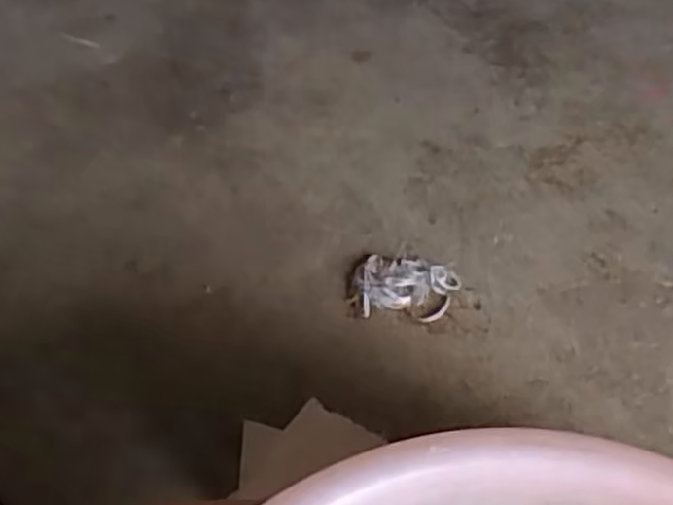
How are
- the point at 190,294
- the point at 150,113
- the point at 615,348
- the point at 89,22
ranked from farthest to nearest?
the point at 89,22 > the point at 150,113 > the point at 190,294 > the point at 615,348

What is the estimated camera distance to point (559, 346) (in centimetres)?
89.1

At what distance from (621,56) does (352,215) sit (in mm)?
554

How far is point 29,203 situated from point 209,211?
26.3 cm

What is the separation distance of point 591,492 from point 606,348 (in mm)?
554

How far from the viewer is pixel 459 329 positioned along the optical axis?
926 millimetres

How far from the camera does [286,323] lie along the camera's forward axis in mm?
948

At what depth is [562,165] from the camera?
3.648ft

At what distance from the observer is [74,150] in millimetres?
1229

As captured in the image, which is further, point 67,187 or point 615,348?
point 67,187

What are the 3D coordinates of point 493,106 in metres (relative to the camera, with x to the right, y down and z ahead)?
(0.242, -0.222, 1.182)

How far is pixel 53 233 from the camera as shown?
1112 mm

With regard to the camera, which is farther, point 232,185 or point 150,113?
point 150,113

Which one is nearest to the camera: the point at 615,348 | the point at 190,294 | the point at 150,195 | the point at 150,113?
the point at 615,348

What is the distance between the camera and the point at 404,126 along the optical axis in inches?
45.88

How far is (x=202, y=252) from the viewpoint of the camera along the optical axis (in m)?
1.05

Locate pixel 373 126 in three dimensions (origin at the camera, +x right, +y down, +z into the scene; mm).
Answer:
(59, -187, 1170)

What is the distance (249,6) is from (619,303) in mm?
880

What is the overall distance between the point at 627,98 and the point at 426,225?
0.42 metres

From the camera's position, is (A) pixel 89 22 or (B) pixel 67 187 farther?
(A) pixel 89 22

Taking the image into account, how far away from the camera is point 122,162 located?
1.19 meters

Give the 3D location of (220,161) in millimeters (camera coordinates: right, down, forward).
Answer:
(-166, -132, 1167)

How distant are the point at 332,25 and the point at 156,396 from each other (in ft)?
2.55
